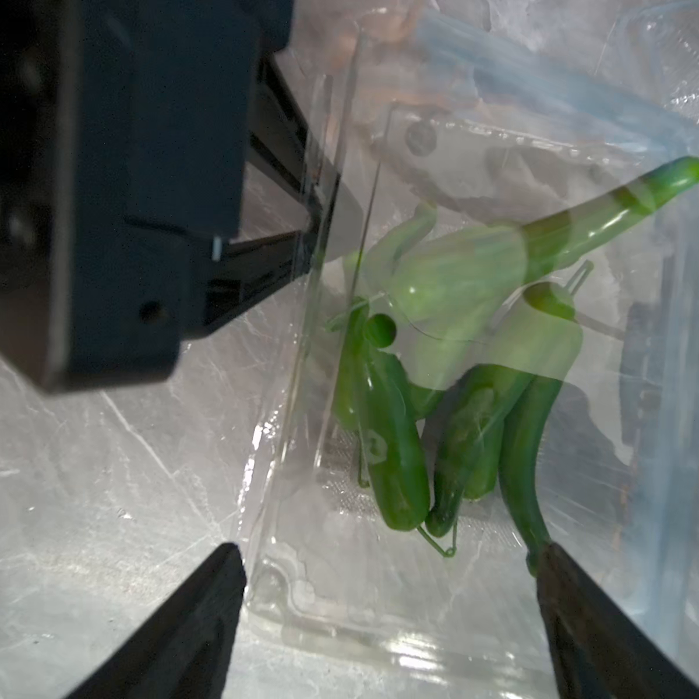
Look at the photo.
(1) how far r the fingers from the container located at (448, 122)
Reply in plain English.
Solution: Measured from the fingertips, the container located at (448, 122) is 7.8 in away.
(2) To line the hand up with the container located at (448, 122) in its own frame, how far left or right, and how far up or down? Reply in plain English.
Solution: The in-plane displacement from the gripper axis to the container located at (448, 122) amounts to 1.2 in to the right and 3.6 in up.
